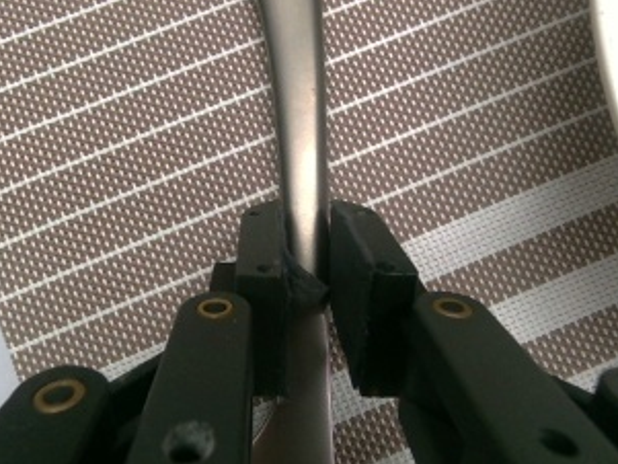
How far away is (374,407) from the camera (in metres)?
0.109

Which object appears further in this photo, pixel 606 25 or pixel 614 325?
pixel 614 325

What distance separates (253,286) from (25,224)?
0.072 m

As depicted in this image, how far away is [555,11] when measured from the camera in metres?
0.125

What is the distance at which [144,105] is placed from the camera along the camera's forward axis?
112 millimetres

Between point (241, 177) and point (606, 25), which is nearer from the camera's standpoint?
point (606, 25)

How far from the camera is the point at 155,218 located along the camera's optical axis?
0.109 meters

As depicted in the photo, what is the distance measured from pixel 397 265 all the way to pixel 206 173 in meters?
0.058

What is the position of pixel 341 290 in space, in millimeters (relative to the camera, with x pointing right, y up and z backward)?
(6, -12, -90)

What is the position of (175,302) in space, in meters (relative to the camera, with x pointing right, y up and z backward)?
(-0.033, -0.018, -0.108)

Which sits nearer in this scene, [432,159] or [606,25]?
[606,25]

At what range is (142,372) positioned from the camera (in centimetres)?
6.7

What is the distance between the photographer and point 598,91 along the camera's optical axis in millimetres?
123

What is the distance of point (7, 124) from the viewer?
0.109m

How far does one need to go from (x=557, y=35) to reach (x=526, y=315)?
73mm

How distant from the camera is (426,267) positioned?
4.49 inches

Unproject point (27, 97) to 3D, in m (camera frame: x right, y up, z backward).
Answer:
(-0.074, 0.036, -0.110)

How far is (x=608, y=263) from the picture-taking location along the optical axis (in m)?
0.118

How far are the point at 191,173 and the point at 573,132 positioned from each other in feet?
0.322

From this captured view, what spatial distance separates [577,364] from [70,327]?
0.125 m

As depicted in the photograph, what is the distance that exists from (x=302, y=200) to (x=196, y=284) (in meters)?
0.035
